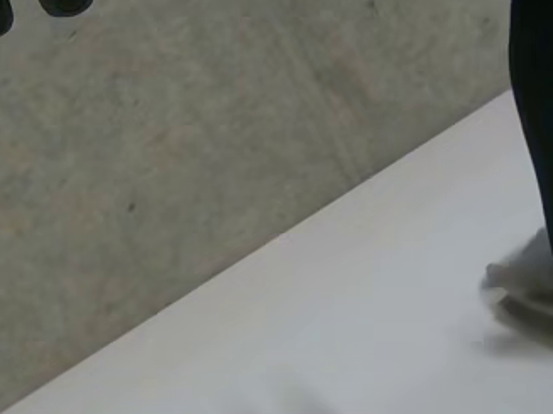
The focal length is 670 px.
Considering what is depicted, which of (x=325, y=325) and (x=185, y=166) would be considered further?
(x=185, y=166)

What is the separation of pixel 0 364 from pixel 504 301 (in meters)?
0.456

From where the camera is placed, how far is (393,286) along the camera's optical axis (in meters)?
0.443

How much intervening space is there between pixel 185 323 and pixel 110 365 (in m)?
0.074

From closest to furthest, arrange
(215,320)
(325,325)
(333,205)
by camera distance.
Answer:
(325,325) → (215,320) → (333,205)

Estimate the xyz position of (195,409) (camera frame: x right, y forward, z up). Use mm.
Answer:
(-52, 425, -131)

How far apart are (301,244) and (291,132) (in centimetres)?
12.0

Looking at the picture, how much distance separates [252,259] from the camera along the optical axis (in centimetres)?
64.0

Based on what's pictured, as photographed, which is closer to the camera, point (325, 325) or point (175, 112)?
point (325, 325)

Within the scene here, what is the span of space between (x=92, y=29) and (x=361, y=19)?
0.264 meters

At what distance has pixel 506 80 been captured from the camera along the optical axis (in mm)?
726

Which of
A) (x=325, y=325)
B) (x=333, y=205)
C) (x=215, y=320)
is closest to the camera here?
(x=325, y=325)

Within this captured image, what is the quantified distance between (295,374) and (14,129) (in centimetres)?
34.9

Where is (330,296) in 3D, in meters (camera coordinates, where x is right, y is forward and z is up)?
(0.039, 0.477, -0.064)

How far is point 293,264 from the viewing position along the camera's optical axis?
575 millimetres

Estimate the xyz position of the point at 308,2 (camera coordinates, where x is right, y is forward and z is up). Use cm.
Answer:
(3.1, 65.4, 20.1)

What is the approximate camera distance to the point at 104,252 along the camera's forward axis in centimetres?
61.8

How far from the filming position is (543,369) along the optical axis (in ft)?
0.986

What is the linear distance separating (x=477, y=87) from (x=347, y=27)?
162 millimetres

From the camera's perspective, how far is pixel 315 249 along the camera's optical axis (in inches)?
22.77

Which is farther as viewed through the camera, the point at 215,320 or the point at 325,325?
the point at 215,320

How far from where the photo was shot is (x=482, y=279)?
1.296 feet

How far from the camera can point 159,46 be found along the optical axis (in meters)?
0.616
